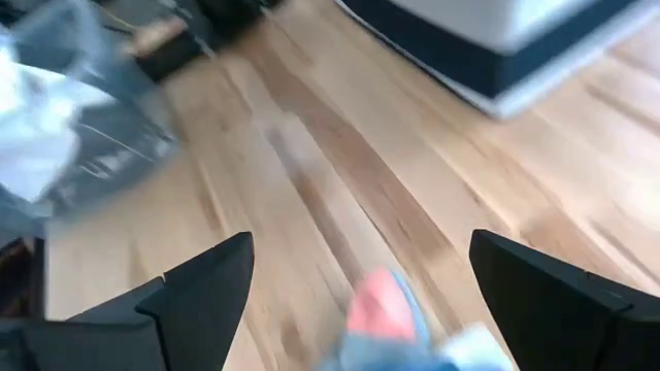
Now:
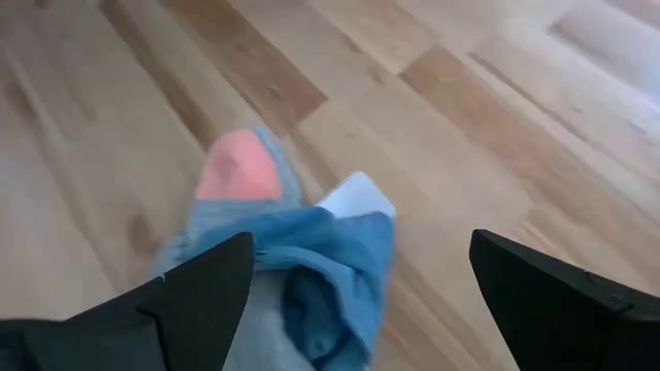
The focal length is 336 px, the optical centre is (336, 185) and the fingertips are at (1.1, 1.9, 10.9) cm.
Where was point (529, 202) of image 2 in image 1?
out of view
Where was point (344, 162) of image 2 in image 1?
[464, 303]
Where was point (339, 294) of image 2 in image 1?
out of view
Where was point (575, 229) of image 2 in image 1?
out of view
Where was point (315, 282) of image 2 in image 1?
out of view
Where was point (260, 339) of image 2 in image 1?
out of view
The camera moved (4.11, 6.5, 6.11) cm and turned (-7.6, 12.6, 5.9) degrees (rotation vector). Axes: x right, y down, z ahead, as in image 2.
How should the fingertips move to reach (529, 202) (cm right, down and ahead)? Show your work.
Same point in image 1: out of view, so can't triangulate
Estimated depth ≈ 19.5 cm
Right of the camera = (x - centre x) · depth / focal length = (529 - 336) · 19.5 / 336 = 11.2 cm
Down from the camera = (y - centre y) · depth / focal length = (202 - 185) · 19.5 / 336 = 1.0 cm
Offset = (right, down, depth) - fingertips = (11.2, 1.0, 19.5) - (1.1, 1.9, 10.9) = (10.1, -0.9, 8.6) cm
Would closing now pinch that exact spot? no
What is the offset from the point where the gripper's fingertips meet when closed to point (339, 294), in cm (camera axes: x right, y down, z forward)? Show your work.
Same point in image 1: out of view, so can't triangulate
Estimated depth ≈ 14.4 cm
Right of the camera = (x - centre x) · depth / focal length = (339 - 336) · 14.4 / 336 = 0.1 cm
Down from the camera = (y - centre y) · depth / focal length = (294 - 185) · 14.4 / 336 = 4.7 cm
Offset = (right, down, depth) - fingertips = (0.1, 4.7, 14.4) - (1.1, 1.9, 10.9) = (-1.0, 2.8, 3.5) cm
Would closing now pinch that exact spot? no
